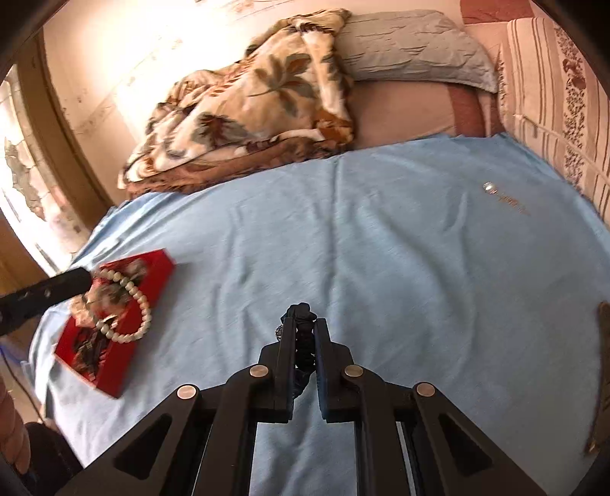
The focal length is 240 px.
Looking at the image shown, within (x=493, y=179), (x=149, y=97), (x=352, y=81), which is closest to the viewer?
(x=493, y=179)

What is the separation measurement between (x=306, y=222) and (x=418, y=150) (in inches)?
11.47

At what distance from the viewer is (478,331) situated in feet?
0.477

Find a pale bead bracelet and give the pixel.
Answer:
(128, 305)

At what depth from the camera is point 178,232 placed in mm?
422

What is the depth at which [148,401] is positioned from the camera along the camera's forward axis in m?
0.178

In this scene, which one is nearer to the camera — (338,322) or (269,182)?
(338,322)

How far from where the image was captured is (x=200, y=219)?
425 millimetres

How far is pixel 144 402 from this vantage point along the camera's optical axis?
178 mm

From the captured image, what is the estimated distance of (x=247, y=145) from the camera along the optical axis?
479 millimetres

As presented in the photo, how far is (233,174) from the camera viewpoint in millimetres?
531

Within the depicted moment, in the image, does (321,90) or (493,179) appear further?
(321,90)

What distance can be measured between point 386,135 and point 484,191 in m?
0.282

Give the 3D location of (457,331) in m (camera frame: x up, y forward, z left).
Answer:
(-0.056, 0.154, -0.128)

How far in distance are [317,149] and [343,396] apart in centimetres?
50.3

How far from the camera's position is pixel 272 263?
10.97 inches

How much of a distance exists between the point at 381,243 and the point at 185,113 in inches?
24.50

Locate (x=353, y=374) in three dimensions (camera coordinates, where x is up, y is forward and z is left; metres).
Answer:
(-0.039, 0.075, -0.019)
